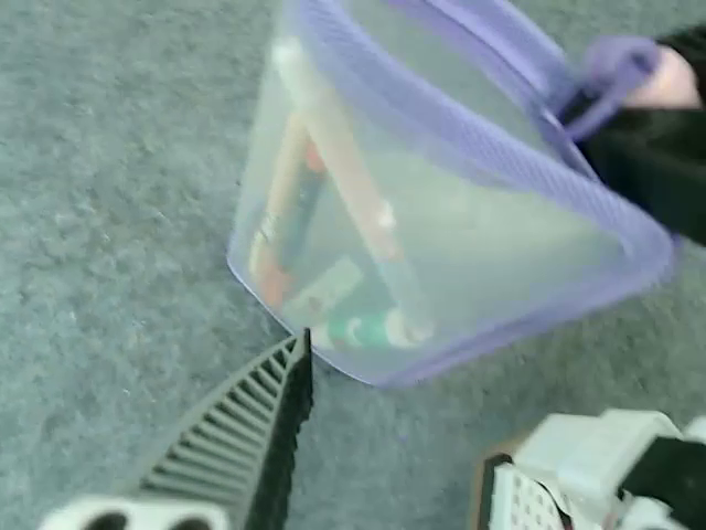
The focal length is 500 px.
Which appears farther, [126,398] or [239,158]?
[239,158]

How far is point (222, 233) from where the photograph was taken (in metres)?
0.300

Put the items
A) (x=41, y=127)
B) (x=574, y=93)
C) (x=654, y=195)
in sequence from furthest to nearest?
(x=41, y=127)
(x=574, y=93)
(x=654, y=195)

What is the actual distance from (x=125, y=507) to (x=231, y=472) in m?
0.017

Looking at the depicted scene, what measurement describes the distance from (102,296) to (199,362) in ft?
0.210

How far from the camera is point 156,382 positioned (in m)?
0.271

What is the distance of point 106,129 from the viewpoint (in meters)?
0.299

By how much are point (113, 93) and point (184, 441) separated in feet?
0.923

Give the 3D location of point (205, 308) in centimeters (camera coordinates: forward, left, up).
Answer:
(28.6, 8.3, -2.5)

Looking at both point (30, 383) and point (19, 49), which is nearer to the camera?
point (30, 383)

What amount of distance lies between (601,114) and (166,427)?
251 mm

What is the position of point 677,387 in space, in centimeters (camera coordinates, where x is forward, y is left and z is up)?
(35.3, -23.1, -8.6)

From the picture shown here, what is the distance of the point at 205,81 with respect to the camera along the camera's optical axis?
1.058 ft

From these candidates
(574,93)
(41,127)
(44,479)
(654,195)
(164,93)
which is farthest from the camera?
(164,93)

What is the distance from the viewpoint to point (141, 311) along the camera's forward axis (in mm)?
278

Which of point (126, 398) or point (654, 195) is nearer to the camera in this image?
point (654, 195)

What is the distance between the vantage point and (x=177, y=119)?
311 millimetres

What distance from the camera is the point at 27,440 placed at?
0.249 meters

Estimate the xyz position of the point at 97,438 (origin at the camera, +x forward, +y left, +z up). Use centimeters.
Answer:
(25.7, 13.0, -8.9)

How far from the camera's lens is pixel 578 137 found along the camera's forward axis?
0.115m

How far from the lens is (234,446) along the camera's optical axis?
0.088 meters

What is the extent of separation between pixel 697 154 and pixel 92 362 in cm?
27.5
